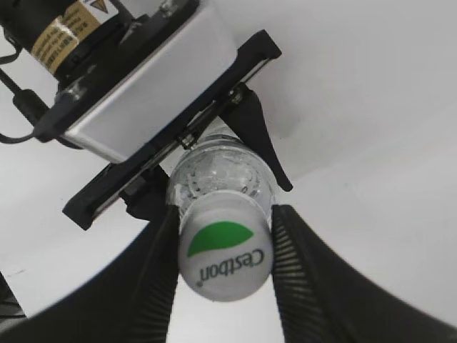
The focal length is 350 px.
The white cap at pixel 225,246 within 40 mm of the fingers' ends? Reply YES or NO.
=> YES
